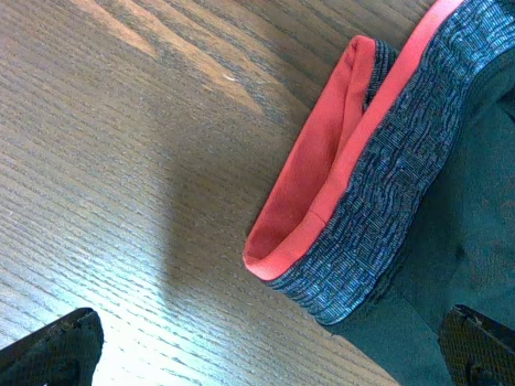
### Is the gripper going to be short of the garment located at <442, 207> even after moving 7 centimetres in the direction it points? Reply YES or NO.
YES.

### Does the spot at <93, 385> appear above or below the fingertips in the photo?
Below.

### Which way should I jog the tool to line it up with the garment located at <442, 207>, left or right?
Right.

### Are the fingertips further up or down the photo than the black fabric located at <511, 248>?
Down.

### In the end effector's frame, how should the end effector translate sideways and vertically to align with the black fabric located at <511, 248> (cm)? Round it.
Right by 13 centimetres; down by 4 centimetres.

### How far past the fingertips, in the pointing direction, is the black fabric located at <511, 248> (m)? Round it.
~0.09 metres.

